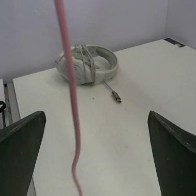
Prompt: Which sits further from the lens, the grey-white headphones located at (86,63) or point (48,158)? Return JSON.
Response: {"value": "grey-white headphones located at (86,63)"}

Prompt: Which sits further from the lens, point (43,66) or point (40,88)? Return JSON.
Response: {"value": "point (43,66)"}

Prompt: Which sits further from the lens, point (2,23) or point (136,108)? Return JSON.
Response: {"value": "point (2,23)"}

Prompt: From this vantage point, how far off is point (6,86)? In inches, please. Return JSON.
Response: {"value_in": 28.4}

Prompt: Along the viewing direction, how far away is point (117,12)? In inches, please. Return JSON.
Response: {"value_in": 30.9}

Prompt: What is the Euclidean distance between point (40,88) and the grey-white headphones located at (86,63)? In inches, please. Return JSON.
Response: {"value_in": 7.0}

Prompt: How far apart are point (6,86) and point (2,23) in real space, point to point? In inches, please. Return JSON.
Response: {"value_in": 8.4}

